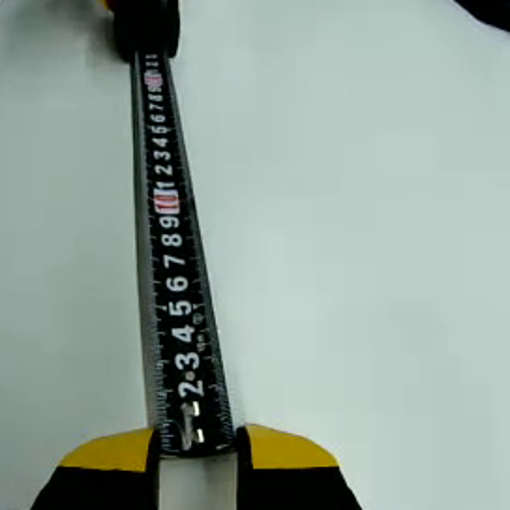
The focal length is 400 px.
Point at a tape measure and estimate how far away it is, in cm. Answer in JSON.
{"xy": [190, 405], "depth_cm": 12.0}
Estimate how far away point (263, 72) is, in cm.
23.4
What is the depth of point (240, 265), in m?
0.161
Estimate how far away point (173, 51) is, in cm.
25.0
